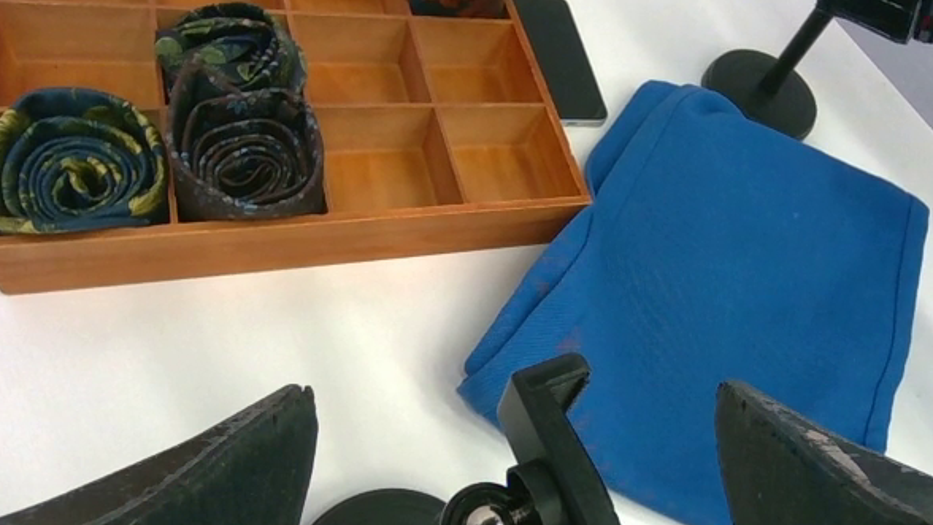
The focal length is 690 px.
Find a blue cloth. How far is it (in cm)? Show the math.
Position in the image: (732, 268)
Opposite edges: (564, 230), (888, 414)
Size in the image = sqrt((888 - 564)**2 + (414 - 230)**2) = 373 px
Actual size ~ 26.5 cm
Depth = focal length * actual size / size in the image = 690 * 26.5 / 373 = 49.0 cm
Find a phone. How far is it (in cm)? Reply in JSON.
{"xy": [546, 13], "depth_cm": 60.9}
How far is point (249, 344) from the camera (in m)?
0.397
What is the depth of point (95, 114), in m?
0.374
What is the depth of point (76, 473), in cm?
33.9
